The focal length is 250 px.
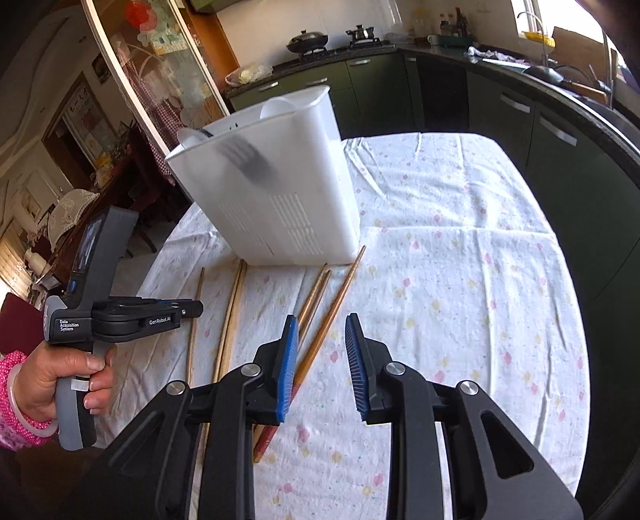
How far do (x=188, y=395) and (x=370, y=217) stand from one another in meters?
0.256

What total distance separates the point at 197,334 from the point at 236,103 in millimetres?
1810

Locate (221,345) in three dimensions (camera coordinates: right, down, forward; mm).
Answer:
(-98, 83, 228)

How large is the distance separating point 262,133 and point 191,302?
0.197m

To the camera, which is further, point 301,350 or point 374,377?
point 301,350

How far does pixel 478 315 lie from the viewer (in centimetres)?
17.2

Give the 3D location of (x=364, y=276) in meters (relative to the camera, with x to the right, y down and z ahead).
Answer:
(0.044, 0.012, 0.233)

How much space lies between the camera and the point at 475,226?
0.226m

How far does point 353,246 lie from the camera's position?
0.229m

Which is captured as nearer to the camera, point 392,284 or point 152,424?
point 152,424

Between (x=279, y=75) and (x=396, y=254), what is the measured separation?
172.2 centimetres

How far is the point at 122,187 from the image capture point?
146.5 cm

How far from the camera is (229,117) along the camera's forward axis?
19.0cm

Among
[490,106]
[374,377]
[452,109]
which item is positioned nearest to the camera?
[374,377]

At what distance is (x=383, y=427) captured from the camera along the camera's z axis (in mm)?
146

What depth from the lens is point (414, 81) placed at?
1.180 meters

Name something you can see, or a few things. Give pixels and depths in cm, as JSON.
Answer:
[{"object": "dark utensil", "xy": [248, 158], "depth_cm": 15.9}, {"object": "single chopstick", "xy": [193, 320], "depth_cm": 26.1}, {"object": "stove", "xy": [318, 55], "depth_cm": 134.8}, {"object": "dark chopstick", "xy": [336, 308], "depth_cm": 21.6}]

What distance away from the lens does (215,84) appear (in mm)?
1283
